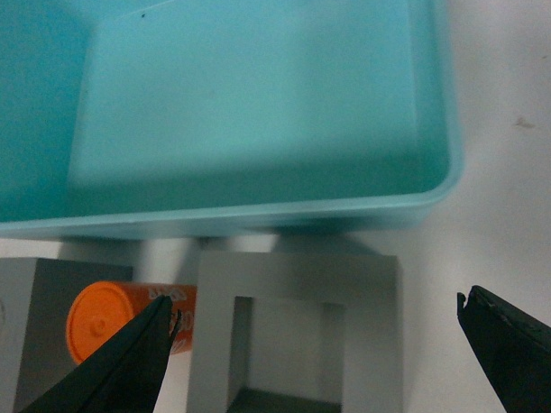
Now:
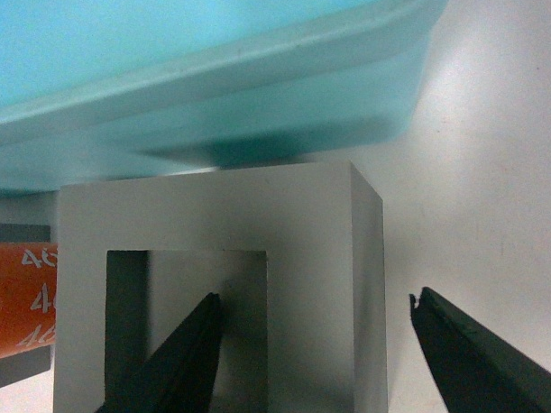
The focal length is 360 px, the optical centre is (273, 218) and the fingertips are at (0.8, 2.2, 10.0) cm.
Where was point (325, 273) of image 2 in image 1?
[382, 321]
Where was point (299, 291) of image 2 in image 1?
[366, 331]
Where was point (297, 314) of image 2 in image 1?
[365, 345]
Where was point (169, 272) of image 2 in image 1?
[267, 312]
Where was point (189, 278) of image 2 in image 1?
[282, 317]
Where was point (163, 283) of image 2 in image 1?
[263, 319]
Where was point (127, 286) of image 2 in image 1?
[242, 319]
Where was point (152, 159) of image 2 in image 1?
[242, 230]
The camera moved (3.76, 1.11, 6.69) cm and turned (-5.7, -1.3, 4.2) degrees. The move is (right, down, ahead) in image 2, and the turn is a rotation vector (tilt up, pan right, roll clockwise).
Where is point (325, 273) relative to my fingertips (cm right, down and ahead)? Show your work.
In image 1: (382, 321)
Lens distortion: small
With the camera's turn undone = (382, 321) rotated by (5.7, 1.3, -4.2) degrees = (394, 275)
Disparity in x = 394 - 325 = 69 px
Pixels from centre = 394 - 273 = 121 px
Depth = (focal length * move right - pixels from centre * move ahead) / disparity = (360 * 3.76 - 121 * 6.69) / 69 = (1353.6 - 809.49) / 69 = 544.11 / 69 = 7.9 cm
Right of the camera = (x - centre x) * depth / focal length = (325 - 273) * 7.9 / 360 = 1.1 cm
Down from the camera = (y - centre y) * depth / focal length = (273 - 218) * 7.9 / 360 = 1.2 cm
From the fingertips = (right, down, depth) - fingertips = (1.1, 1.2, 7.9) - (0.8, 2.2, 10.0) = (0.3, -1.0, -2.1) cm
Is that point where the fingertips would close? no
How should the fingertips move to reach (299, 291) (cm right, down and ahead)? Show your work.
In image 1: (366, 331)
Lens distortion: small
With the camera's turn undone = (366, 331) rotated by (5.7, 1.3, -4.2) degrees = (379, 286)
Disparity in x = 379 - 299 = 80 px
Pixels from centre = 379 - 273 = 106 px
Depth = (focal length * move right - pixels from centre * move ahead) / disparity = (360 * 3.76 - 106 * 6.69) / 80 = (1353.6 - 709.14) / 80 = 644.46 / 80 = 8.1 cm
Right of the camera = (x - centre x) * depth / focal length = (299 - 273) * 8.1 / 360 = 0.6 cm
Down from the camera = (y - centre y) * depth / focal length = (291 - 218) * 8.1 / 360 = 1.6 cm
From the fingertips = (right, down, depth) - fingertips = (0.6, 1.6, 8.1) - (0.8, 2.2, 10.0) = (-0.2, -0.6, -1.9) cm
Is that point where the fingertips would close? maybe
